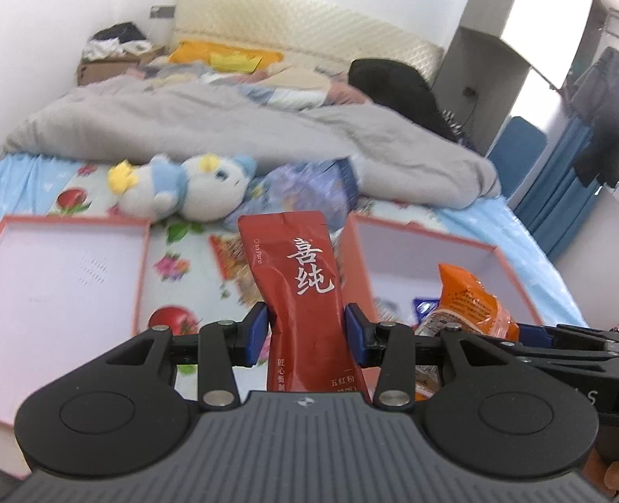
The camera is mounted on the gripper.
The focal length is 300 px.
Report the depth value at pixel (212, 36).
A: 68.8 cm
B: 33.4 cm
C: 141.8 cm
C

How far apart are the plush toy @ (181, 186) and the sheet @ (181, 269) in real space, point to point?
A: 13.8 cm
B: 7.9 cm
A

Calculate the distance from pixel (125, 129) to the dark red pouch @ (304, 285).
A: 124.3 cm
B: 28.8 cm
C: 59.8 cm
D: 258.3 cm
C

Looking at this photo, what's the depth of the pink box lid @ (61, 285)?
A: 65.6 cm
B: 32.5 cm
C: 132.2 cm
B

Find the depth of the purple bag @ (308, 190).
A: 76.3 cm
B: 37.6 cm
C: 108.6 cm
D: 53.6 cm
D

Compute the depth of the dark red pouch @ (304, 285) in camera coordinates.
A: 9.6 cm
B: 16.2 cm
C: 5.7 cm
B

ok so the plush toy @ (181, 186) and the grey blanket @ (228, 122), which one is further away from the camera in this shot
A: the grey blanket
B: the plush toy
A

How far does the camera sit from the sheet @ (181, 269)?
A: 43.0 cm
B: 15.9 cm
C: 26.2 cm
A

